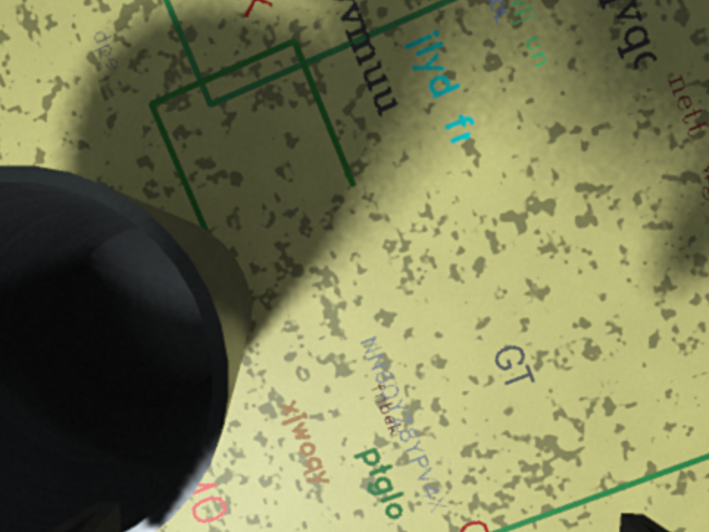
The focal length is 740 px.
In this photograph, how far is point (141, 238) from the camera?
0.206m

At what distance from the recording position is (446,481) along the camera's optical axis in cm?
21.1

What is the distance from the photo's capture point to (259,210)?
0.678 ft

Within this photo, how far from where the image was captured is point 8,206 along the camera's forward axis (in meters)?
0.152

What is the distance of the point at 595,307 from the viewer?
20.3 cm

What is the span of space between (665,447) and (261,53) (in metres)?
0.156

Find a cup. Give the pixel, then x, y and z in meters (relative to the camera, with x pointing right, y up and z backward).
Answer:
(53, 356), at (-0.080, -0.024, -0.198)

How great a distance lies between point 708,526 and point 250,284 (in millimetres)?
146

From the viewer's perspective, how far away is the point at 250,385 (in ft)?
0.695

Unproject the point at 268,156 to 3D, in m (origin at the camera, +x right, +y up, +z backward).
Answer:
(-0.024, 0.030, -0.205)

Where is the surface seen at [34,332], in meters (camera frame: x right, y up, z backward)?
(-0.083, -0.017, -0.193)

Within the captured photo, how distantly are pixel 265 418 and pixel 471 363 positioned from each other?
0.061 meters

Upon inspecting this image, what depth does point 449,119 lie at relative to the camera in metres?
0.201

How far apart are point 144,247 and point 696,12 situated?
0.160 metres

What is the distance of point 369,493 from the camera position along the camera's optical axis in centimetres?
21.3
